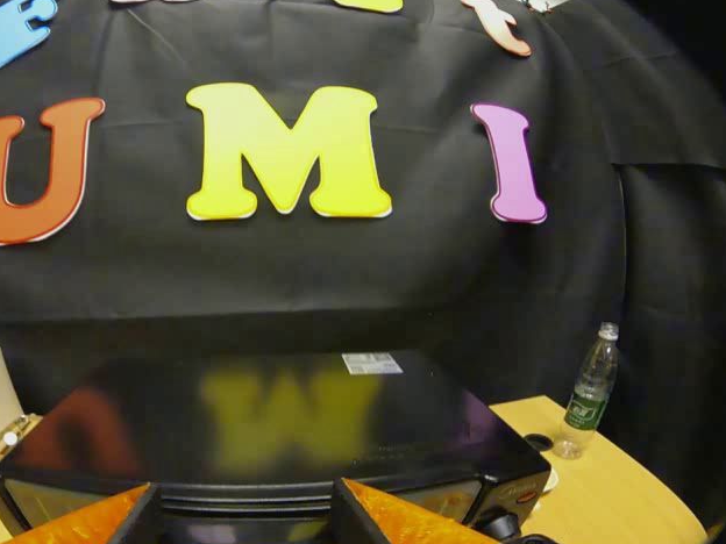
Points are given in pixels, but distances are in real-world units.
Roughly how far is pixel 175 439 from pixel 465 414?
17.5 centimetres

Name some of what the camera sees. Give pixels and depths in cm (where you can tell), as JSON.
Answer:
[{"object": "handle bar", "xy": [246, 534], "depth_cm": 10.8}, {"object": "wooden table", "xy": [606, 519]}]

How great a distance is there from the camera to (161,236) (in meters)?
0.464

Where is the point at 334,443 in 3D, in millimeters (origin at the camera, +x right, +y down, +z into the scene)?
(-10, 99, 173)

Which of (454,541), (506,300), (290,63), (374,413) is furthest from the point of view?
(506,300)

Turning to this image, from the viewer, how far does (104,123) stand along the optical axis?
1.418 feet

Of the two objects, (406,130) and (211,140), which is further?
(406,130)

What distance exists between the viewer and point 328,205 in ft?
1.779

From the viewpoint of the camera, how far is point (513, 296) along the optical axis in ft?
2.203

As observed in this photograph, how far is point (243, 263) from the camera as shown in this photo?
0.503 metres

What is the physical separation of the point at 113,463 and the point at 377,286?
1.555ft

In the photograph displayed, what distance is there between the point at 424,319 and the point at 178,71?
613mm

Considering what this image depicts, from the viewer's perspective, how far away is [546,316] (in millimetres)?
705

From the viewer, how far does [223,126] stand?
493mm

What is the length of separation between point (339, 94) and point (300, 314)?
1.353ft

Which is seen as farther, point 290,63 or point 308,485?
point 290,63

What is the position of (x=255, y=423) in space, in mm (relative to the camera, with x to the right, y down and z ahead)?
(-57, 96, 185)

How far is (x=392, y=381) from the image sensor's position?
0.257 meters
